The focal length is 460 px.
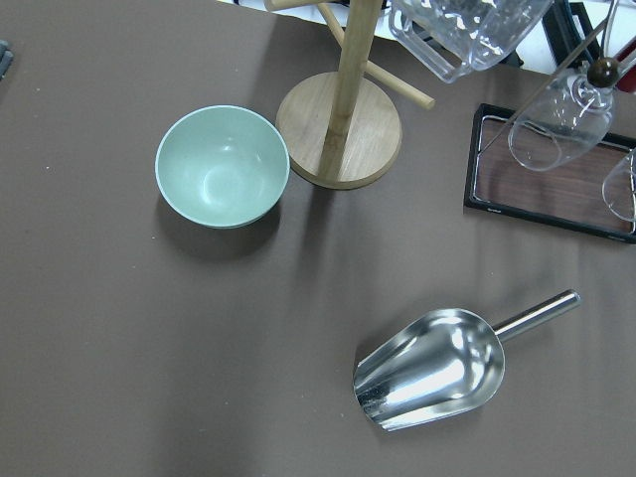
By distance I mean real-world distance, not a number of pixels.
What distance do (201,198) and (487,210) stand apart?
1.070ft

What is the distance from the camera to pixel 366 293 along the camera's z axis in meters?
0.498

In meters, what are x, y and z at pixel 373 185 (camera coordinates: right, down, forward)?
(0.063, -0.060, 0.535)

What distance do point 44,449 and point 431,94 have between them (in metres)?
0.570

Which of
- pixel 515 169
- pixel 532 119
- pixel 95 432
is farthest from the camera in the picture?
pixel 515 169

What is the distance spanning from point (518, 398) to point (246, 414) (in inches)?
11.01

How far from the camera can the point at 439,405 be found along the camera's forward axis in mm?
445

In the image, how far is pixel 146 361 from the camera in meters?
0.460

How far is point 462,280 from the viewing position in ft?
1.673

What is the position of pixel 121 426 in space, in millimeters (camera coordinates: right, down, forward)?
(-190, 182, 441)

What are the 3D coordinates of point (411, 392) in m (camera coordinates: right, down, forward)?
(0.091, 0.152, 0.452)

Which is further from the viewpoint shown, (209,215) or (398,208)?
(398,208)

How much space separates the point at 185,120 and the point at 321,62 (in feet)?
0.656

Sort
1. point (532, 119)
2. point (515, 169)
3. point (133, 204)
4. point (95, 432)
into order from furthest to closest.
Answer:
1. point (515, 169)
2. point (133, 204)
3. point (532, 119)
4. point (95, 432)

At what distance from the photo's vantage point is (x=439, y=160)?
0.551m

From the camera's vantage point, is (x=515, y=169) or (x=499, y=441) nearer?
(x=499, y=441)

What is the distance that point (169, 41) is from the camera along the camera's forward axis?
22.39 inches

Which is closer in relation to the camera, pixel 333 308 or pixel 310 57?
pixel 333 308

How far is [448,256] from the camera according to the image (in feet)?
1.695

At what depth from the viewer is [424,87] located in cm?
58.0

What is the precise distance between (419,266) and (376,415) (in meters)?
0.164

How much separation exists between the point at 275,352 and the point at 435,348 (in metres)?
0.162

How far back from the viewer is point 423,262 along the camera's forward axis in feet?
1.681
